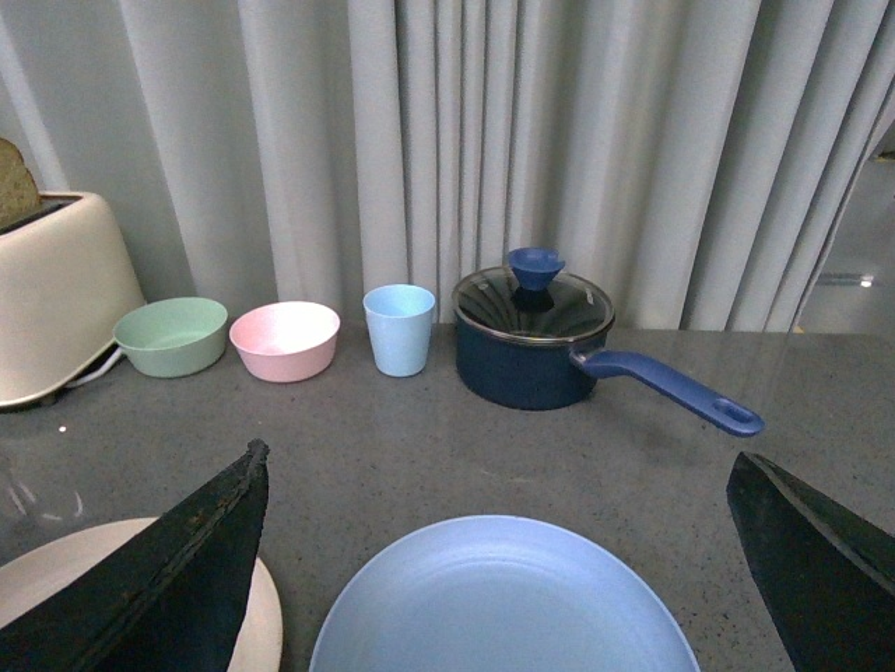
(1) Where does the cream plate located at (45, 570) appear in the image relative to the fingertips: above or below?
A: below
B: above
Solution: A
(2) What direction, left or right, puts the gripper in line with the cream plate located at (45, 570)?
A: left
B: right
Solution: A
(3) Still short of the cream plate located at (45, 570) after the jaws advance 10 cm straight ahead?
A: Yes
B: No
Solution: A
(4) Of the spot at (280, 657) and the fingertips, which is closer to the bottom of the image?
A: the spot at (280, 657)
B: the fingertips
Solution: A
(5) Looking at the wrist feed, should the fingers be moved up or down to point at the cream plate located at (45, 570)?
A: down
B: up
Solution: A
